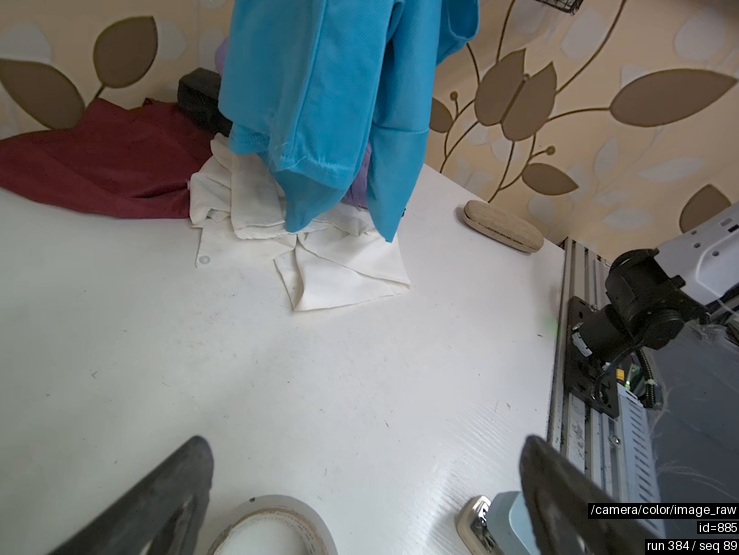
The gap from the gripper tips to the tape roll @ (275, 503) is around 15.3 centimeters.
